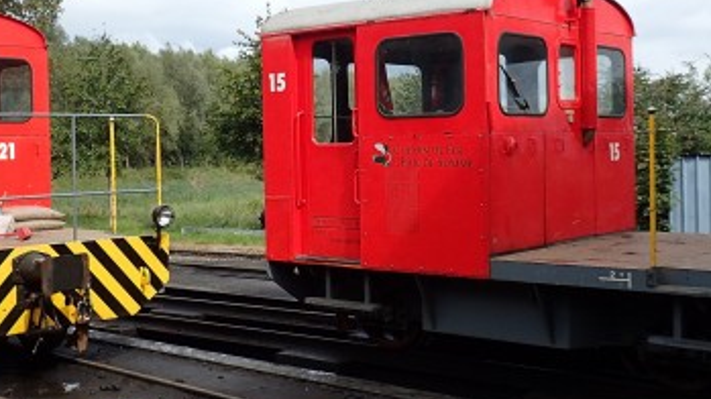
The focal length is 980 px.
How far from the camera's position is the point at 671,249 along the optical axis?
7.80m

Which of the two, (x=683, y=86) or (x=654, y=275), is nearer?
(x=654, y=275)

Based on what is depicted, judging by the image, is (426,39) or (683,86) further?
(683,86)

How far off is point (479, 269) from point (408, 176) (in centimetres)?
95

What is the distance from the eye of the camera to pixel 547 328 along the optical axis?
7330 mm

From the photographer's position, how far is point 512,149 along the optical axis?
749cm

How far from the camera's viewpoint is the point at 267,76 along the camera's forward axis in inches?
340

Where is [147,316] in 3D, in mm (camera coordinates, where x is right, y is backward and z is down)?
(-2304, -10823, 1298)

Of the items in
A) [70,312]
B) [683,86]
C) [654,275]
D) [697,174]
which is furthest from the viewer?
[683,86]

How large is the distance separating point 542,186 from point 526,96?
724 mm

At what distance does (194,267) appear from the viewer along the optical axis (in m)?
15.0

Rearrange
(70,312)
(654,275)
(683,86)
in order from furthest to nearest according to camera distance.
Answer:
1. (683,86)
2. (70,312)
3. (654,275)

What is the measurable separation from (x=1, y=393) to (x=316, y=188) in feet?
10.1

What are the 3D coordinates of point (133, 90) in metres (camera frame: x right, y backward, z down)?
(-7.43, -32.34, -3.65)

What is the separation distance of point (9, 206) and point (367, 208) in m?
3.74

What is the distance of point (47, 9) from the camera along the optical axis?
2778 centimetres

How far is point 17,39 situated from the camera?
9533 mm

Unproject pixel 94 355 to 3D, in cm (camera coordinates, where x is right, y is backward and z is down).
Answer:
(-241, -899, 144)

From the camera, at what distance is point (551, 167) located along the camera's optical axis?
7965mm

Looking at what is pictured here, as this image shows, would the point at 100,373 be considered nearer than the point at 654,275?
No

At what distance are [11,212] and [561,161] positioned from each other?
488cm

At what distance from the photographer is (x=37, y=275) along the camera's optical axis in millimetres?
7457

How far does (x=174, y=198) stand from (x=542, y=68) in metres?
26.2
